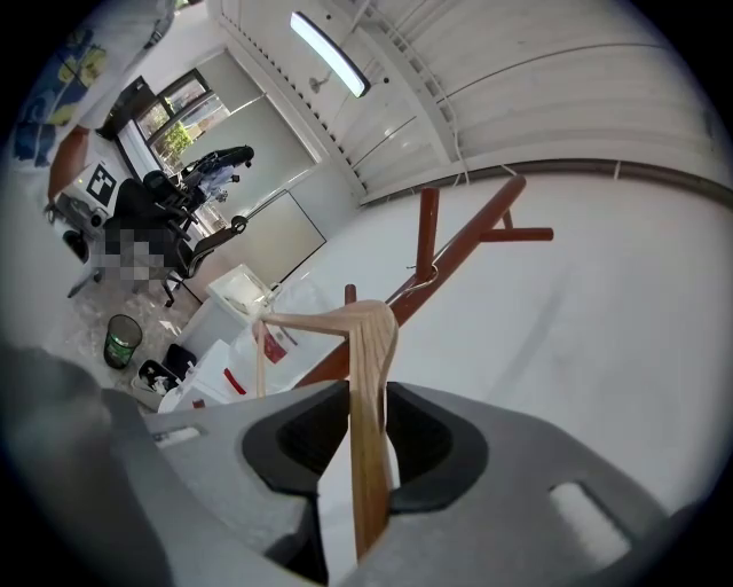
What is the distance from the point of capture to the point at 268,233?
2.098 m

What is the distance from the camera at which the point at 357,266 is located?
3.492 ft

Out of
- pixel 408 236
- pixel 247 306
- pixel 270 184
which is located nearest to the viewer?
pixel 408 236

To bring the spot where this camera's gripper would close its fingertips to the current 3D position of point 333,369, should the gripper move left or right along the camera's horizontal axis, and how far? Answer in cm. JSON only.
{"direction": "left", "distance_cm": 2.7}

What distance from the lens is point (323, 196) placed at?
8.383 feet

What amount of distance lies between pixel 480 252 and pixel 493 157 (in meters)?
0.977

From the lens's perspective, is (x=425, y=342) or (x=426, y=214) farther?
(x=425, y=342)

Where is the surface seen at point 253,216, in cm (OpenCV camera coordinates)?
(-153.0, -104.1, 197.2)

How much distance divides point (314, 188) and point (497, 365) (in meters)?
3.056

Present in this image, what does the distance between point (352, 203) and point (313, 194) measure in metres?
0.687

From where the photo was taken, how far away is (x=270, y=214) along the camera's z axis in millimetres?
2088

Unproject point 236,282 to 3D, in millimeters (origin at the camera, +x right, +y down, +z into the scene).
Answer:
(-1125, -93, 1280)

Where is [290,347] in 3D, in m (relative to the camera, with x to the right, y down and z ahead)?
(-0.230, 0.162, 0.479)

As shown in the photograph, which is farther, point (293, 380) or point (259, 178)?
point (259, 178)

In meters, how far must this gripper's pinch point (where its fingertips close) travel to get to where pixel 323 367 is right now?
0.078

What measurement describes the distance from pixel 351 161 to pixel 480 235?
3.127m

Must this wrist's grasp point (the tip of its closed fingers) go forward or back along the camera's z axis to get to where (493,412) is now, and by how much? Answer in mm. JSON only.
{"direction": "back", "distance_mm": 52}

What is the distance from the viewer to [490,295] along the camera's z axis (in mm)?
394

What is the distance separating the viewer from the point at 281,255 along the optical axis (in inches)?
87.01

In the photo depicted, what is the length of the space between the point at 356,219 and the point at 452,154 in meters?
1.652

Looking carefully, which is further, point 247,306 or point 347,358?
point 247,306

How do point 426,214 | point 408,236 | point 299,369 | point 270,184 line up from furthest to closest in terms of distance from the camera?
point 270,184 → point 408,236 → point 299,369 → point 426,214

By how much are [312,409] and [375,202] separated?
2970 millimetres

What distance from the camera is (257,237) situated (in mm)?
2027

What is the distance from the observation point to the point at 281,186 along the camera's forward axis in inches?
90.34

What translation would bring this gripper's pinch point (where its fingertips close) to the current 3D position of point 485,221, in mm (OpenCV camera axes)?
(170, -152, 97)

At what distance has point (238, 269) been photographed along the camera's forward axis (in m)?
1.481
